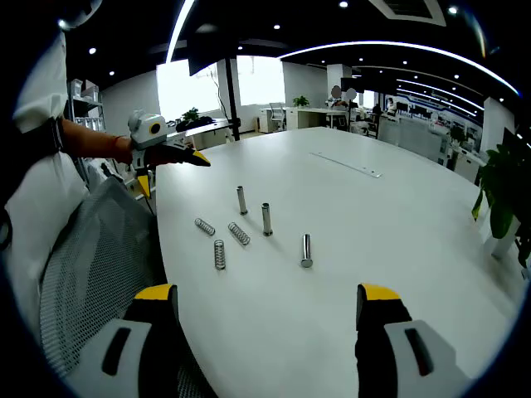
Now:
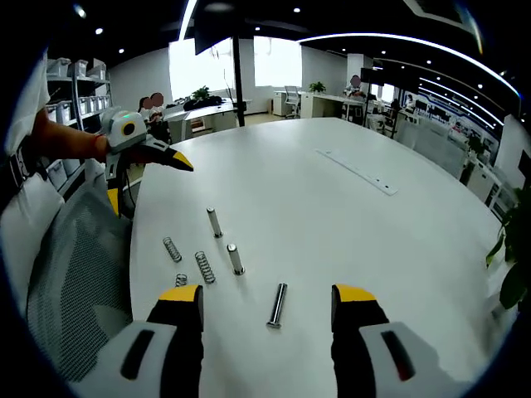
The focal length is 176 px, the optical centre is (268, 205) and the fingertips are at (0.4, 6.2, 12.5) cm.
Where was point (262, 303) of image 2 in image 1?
[292, 251]
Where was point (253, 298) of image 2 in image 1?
[283, 249]
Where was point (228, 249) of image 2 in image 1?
[263, 208]
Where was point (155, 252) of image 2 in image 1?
[187, 231]
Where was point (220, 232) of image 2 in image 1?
[245, 210]
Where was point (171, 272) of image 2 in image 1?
[207, 243]
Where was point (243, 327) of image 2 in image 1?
[280, 270]
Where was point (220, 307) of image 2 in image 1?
[256, 259]
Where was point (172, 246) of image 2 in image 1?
[204, 224]
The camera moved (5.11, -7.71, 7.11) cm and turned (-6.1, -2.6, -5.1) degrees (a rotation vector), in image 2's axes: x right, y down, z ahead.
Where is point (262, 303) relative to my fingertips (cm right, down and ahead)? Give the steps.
Same point in image 1: (292, 251)
Lens distortion: too large to triangulate
Depth ≈ 19.6 cm
Right of the camera ≈ -0.8 cm
Down from the camera ≈ 12.3 cm
From the fingertips = (right, down, depth) - fingertips = (-0.8, 12.3, 19.6) - (0.4, 6.2, 12.5) = (-1.2, 6.1, 7.1) cm
Would closing now pinch that exact spot? no
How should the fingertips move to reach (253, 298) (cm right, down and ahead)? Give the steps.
Same point in image 1: (283, 249)
Lens distortion: too large to triangulate
Depth ≈ 20.2 cm
Right of the camera ≈ -1.9 cm
Down from the camera ≈ 11.8 cm
From the fingertips = (right, down, depth) - fingertips = (-1.9, 11.8, 20.2) - (0.4, 6.2, 12.5) = (-2.3, 5.6, 7.7) cm
Would closing now pinch that exact spot? no
